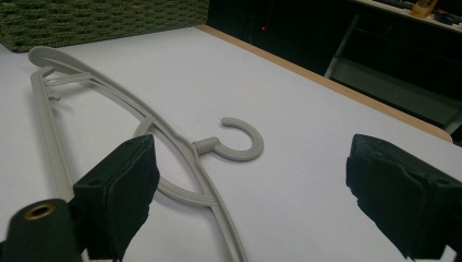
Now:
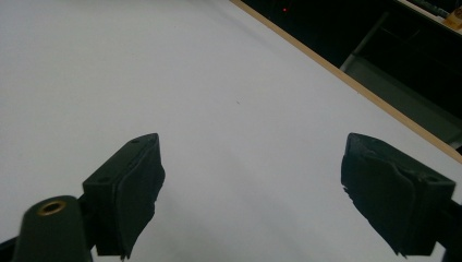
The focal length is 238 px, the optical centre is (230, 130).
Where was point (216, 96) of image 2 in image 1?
[199, 114]
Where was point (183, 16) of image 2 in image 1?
[163, 51]
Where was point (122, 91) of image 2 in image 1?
[114, 122]
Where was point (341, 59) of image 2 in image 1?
[325, 64]
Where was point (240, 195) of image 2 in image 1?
[229, 195]
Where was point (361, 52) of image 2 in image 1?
[343, 54]
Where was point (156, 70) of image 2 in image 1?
[142, 100]
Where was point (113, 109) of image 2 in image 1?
[108, 139]
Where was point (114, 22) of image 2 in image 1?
[102, 66]
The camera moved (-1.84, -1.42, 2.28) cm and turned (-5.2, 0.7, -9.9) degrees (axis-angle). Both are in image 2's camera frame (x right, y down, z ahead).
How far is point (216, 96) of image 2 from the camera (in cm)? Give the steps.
Match in image 1: (199, 114)
Lens distortion: small
With the camera's turn undone = (199, 114) rotated by (5.2, -0.7, 9.9) degrees = (201, 87)
Parallax in x = 201 - 216 = -15 px
Pixels from centre = 201 - 230 = -29 px
Depth = (focal length * move right - pixels from centre * move ahead) / parallax = (238 * (-1.84) - (-29) * 2.28) / (-15) = (-437.92 - (-66.12)) / (-15) = -371.8 / (-15) = 24.8 cm
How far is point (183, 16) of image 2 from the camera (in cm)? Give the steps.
Match in image 1: (163, 51)
Lens distortion: small
With the camera's turn undone = (163, 51) rotated by (5.2, -0.7, 9.9) degrees = (174, 15)
Parallax in x = 174 - 183 = -9 px, too small to triangulate
Depth by eye ~ 35.0 cm
